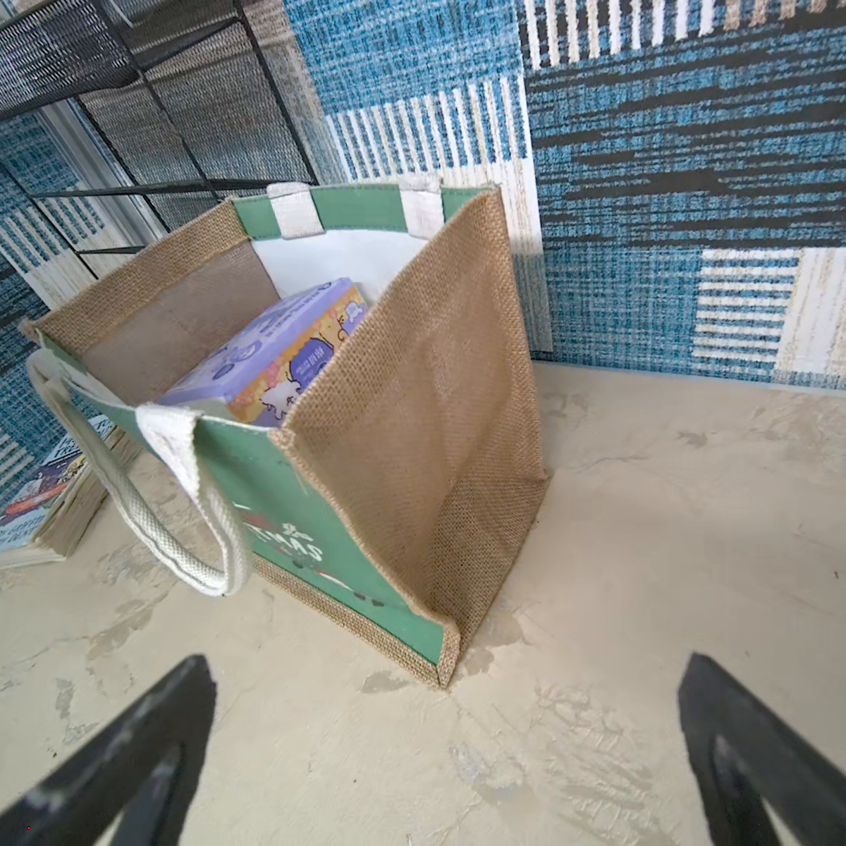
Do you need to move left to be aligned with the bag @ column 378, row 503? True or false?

true

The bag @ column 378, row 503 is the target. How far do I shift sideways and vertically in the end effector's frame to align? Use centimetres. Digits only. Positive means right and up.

(-3.6, -5.0)

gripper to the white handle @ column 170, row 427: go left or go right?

left

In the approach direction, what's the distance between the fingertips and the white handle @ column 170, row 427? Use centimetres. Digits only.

10.3

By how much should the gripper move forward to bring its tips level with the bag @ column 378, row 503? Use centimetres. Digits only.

12.8

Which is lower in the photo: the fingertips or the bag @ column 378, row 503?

the fingertips

